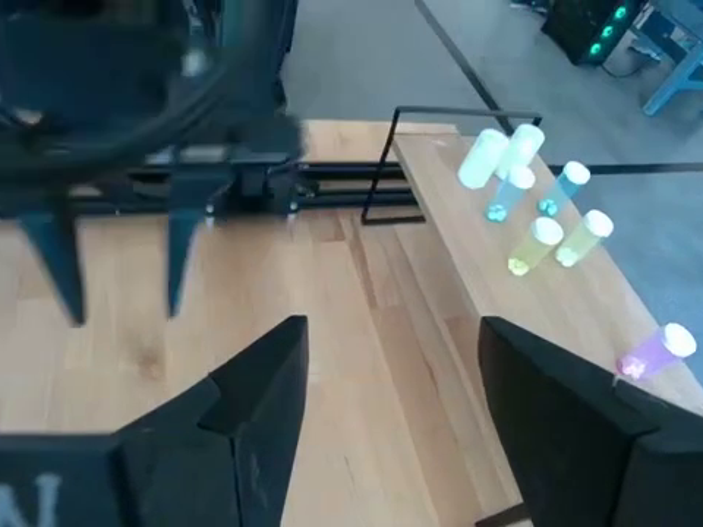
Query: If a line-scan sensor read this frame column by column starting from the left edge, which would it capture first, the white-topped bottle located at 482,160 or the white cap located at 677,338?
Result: The white-topped bottle.
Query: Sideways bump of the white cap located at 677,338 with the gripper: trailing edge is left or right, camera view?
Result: Left.
